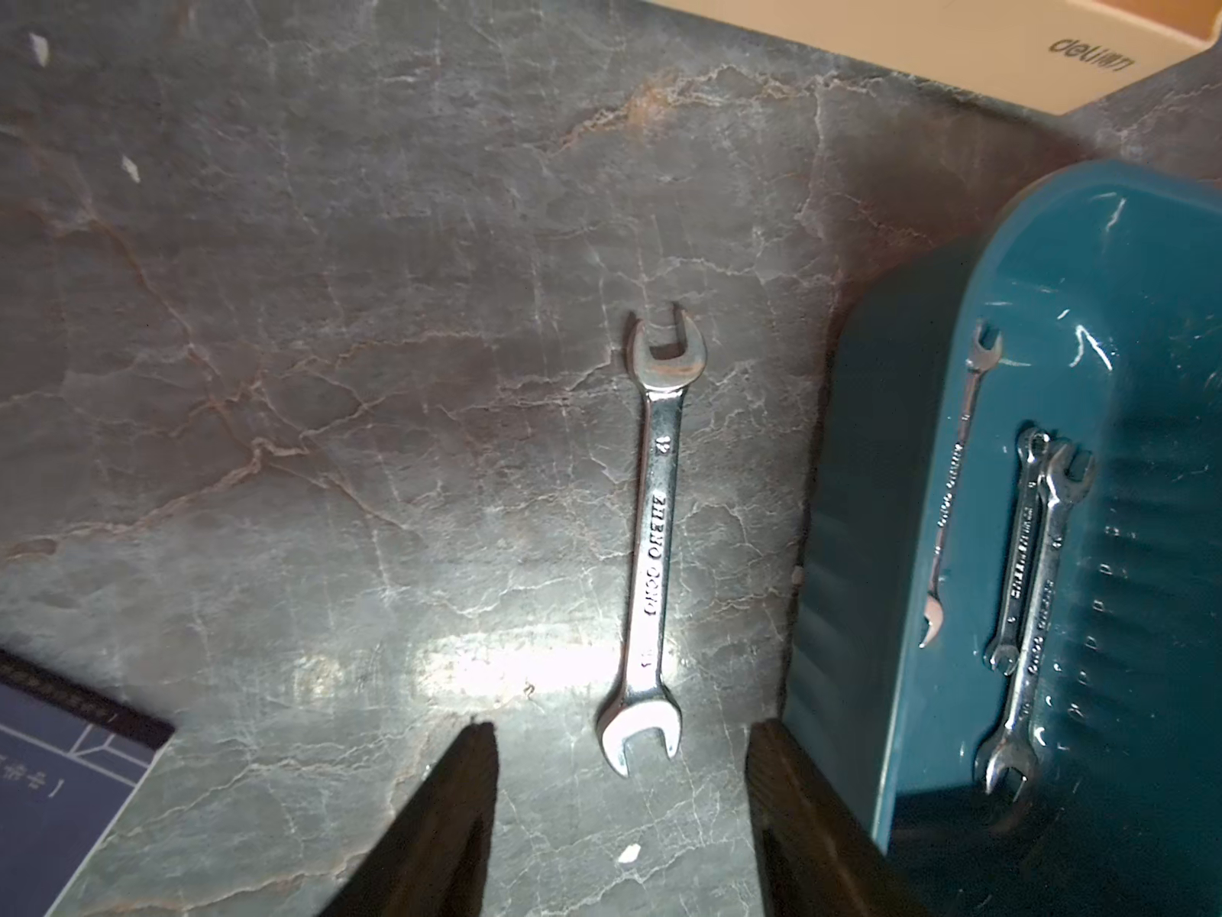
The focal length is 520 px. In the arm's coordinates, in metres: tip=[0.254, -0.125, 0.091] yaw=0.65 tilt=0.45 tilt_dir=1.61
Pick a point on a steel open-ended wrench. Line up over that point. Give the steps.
Steel open-ended wrench: pixel (655, 540)
Going straight down, the gripper lands at: (559, 589)
Offset right in the image: about 0.032 m
Offset up in the image: about 0.014 m
Image right, in the arm's axes = (cos(yaw), sin(yaw)) = (cos(0.65), sin(0.65)) = (0.796, 0.605)
Image up, in the arm's axes = (-sin(yaw), cos(yaw)) = (-0.605, 0.796)
Move = offset right * image right + offset up * image up = 0.032 * (0.796, 0.605) + 0.014 * (-0.605, 0.796) = (0.017, 0.031) m
Goal = tip + move = (0.254, -0.125) + (0.017, 0.031) = (0.271, -0.094) m
Length of the move = sqrt(0.017^2 + 0.031^2) = 0.035 m
Lined up before moving (within 0.02 m)? 0.035 >= 0.02, so no
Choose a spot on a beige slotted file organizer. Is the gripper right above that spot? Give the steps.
Beige slotted file organizer: pixel (966, 30)
Going straight down, the gripper lands at: (559, 589)
Offset right in the image: about 0.123 m
Offset up in the image: about 0.164 m
Image right, in the arm's axes = (cos(yaw), sin(yaw)) = (cos(0.65), sin(0.65)) = (0.796, 0.605)
Image up, in the arm's axes = (-sin(yaw), cos(yaw)) = (-0.605, 0.796)
Move = offset right * image right + offset up * image up = 0.123 * (0.796, 0.605) + 0.164 * (-0.605, 0.796) = (-0.001, 0.205) m
Goal = tip + move = (0.254, -0.125) + (-0.001, 0.205) = (0.253, 0.080) m
Length of the move = sqrt((-0.001)^2 + 0.205^2) = 0.205 m
Lined up (within 0.02 m)? 0.205 >= 0.02, so no
